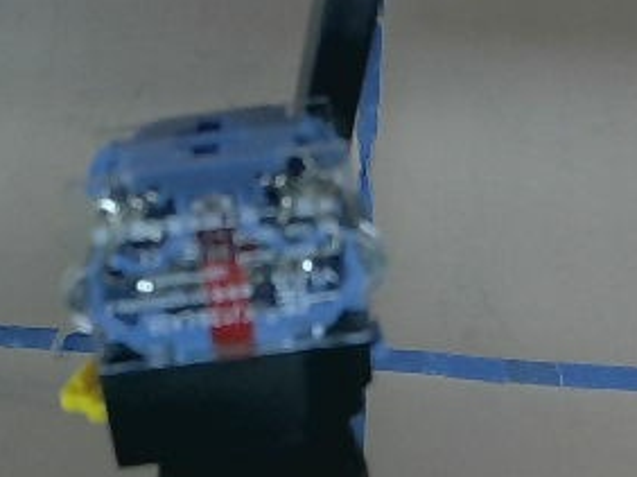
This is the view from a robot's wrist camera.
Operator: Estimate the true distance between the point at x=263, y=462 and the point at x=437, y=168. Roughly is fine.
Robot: Estimated: 38 cm.
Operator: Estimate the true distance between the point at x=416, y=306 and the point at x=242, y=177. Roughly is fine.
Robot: Estimated: 35 cm.
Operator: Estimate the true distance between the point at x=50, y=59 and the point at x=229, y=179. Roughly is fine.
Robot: Estimated: 43 cm.
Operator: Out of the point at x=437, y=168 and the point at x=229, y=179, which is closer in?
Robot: Closer: the point at x=229, y=179
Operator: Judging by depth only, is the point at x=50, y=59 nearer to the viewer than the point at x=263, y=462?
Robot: no
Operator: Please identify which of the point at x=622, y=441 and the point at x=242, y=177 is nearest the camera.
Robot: the point at x=242, y=177
